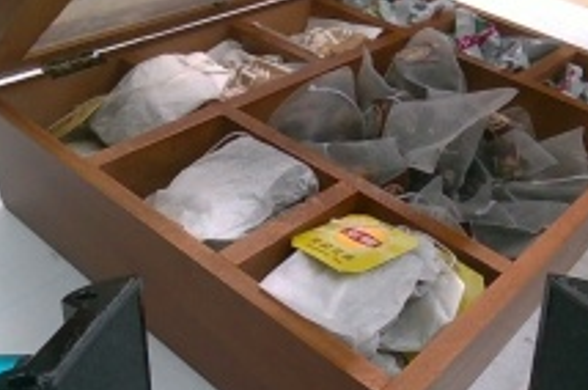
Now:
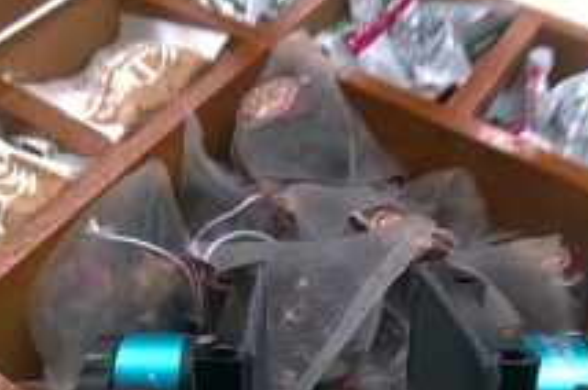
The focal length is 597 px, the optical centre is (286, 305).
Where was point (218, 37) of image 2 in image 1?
[376, 30]
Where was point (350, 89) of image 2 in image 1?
[459, 58]
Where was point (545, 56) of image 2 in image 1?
[577, 68]
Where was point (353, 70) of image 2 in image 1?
[460, 52]
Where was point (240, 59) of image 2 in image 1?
[392, 38]
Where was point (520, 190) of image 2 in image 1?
[559, 120]
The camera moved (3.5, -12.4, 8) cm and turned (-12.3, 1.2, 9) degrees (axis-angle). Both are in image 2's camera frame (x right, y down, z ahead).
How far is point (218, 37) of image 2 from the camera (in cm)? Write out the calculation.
In image 1: (376, 30)
Lens distortion: small
Without the rotation = (376, 30) rotated by (12.3, -1.2, -9) degrees = (314, -156)
Parallax in y = -156 − 37 = -193 px
Pixels from centre = -156 − 305 = -461 px
Depth = (focal length × move down − pixels from centre × move ahead) / parallax = (597 × (-12.4) − (-461) × 8) / (-193) = (-7402.8 − (-3688)) / (-193) = -3714.8 / (-193) = 19.2 cm
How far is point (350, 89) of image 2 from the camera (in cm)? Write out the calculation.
In image 1: (459, 58)
Lens distortion: small
Without the rotation = (459, 58) rotated by (12.3, -1.2, -9) degrees = (410, -135)
Parallax in y = -135 − 89 = -224 px
Pixels from centre = -135 − 305 = -440 px
Depth = (focal length × move down − pixels from centre × move ahead) / parallax = (597 × (-12.4) − (-440) × 8) / (-224) = (-7402.8 − (-3520)) / (-224) = -3882.8 / (-224) = 17.3 cm
